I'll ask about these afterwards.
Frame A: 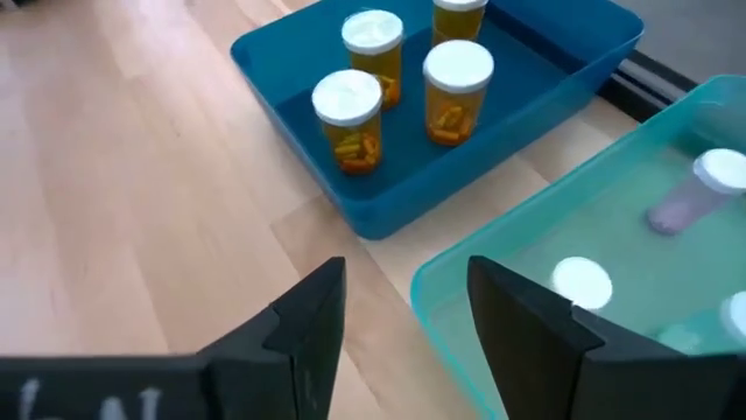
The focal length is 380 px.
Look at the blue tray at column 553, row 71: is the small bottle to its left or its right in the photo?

left

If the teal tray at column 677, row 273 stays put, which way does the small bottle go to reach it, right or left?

right

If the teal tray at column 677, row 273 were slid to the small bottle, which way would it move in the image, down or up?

up

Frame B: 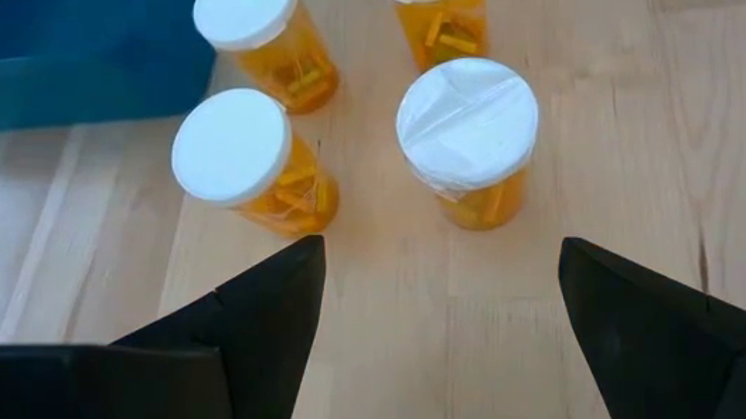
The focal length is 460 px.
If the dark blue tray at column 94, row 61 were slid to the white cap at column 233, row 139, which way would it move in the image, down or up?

down

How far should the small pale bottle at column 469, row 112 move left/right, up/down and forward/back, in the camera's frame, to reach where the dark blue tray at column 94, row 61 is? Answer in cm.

16.0cm to the left, 3.3cm up, 6.0cm forward

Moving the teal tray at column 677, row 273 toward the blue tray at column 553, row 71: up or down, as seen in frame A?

up

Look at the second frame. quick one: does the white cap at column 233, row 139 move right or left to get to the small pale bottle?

right

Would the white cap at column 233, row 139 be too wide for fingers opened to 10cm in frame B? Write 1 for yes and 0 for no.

0

